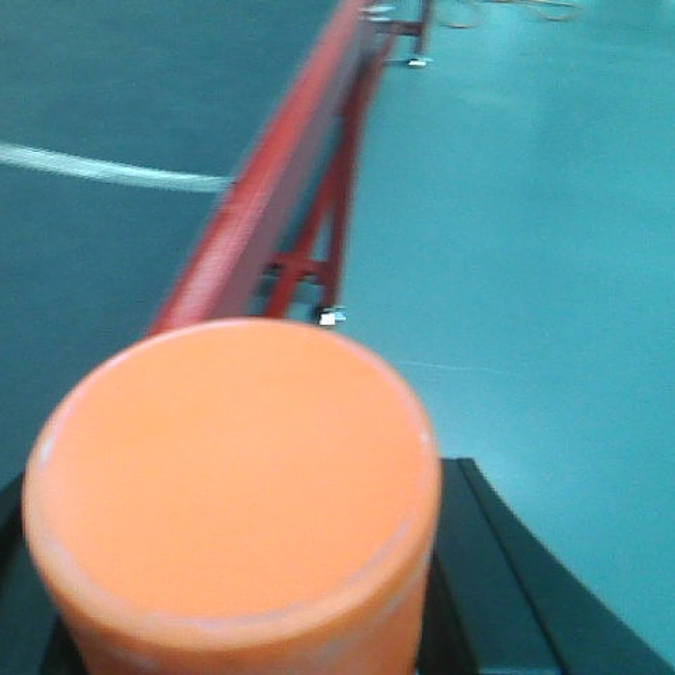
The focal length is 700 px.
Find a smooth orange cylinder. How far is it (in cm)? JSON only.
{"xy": [229, 478], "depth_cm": 8.5}
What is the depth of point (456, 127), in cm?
222.0
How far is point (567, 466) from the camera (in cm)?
136.2
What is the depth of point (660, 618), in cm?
116.6
